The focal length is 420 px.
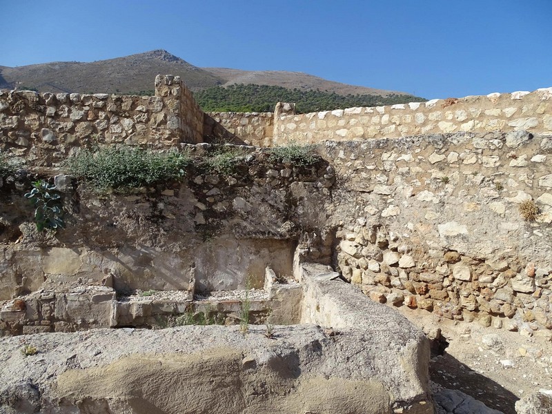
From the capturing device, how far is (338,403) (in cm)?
225

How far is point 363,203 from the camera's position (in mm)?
5152

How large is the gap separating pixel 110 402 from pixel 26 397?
38cm

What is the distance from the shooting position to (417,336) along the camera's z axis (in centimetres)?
277

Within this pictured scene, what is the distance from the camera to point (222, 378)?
225cm

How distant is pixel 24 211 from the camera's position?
4.74 m

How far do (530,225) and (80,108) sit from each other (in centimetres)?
552

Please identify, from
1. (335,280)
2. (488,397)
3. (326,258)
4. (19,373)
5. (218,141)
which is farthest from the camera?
(218,141)

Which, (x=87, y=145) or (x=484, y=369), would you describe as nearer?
(x=484, y=369)

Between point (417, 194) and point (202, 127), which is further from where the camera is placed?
point (202, 127)

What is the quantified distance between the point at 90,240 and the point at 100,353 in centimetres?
287

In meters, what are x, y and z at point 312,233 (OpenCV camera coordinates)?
(0.45, 0.33, 5.23)

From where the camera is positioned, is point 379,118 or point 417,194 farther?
point 379,118

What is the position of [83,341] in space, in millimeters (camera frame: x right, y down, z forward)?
(-1109, 776, 2408)

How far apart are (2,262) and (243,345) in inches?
143

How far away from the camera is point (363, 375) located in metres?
2.38

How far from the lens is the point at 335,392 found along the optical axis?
2275 mm

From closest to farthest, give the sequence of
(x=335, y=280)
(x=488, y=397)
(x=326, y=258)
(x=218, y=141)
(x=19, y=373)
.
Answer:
(x=19, y=373)
(x=488, y=397)
(x=335, y=280)
(x=326, y=258)
(x=218, y=141)

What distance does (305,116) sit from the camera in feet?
22.4

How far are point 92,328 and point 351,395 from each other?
3256 mm

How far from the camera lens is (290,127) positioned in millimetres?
7082

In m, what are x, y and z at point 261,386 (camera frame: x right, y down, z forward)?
(-0.08, 0.98, 2.28)

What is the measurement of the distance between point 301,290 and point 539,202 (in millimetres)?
2583
